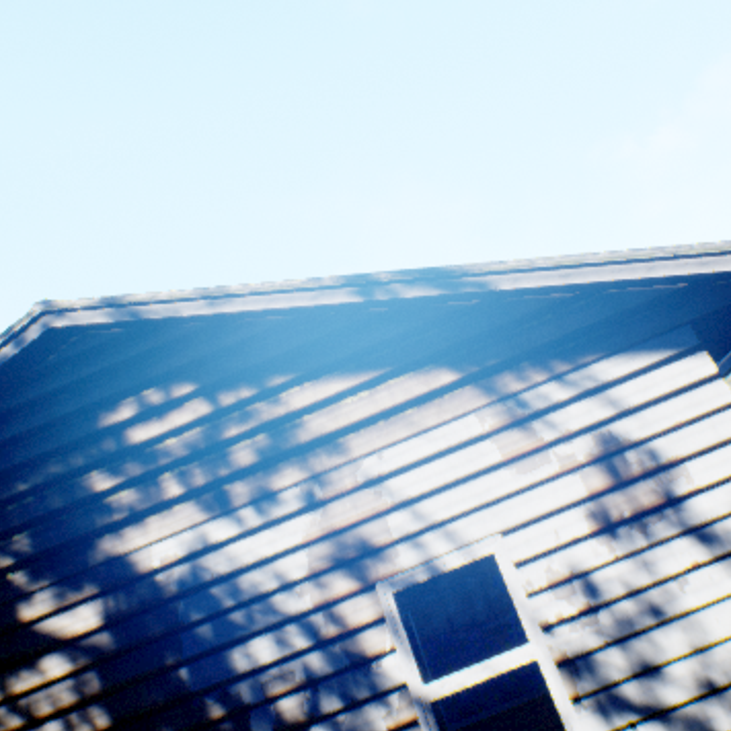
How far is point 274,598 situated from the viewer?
5.46m

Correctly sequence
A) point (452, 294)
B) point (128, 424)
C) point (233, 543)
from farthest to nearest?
point (128, 424)
point (233, 543)
point (452, 294)

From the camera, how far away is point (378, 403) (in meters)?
5.70

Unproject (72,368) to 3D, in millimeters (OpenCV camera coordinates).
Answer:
(-2803, 6, 6416)

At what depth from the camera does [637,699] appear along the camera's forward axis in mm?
4784

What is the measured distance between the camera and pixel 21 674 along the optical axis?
572cm

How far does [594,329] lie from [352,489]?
241 cm

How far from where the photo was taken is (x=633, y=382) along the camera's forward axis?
531 cm

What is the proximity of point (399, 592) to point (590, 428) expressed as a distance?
10596mm

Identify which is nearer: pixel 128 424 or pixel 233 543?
pixel 233 543

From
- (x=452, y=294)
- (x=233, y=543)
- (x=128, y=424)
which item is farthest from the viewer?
(x=128, y=424)

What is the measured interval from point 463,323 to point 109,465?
338 centimetres

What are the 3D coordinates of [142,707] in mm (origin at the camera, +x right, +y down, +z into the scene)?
(-1695, 2572, 5453)

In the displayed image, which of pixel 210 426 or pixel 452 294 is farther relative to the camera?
pixel 210 426

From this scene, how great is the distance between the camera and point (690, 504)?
16.4 feet

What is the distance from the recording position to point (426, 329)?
5794 millimetres

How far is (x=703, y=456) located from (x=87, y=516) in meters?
5.09

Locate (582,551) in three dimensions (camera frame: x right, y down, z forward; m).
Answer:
(1.61, 1.35, 5.08)

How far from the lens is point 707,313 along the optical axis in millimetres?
5335

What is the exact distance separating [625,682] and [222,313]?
408 centimetres

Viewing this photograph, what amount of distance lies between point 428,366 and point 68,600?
11.7ft

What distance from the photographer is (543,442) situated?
534 centimetres

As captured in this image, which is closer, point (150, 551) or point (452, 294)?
point (452, 294)
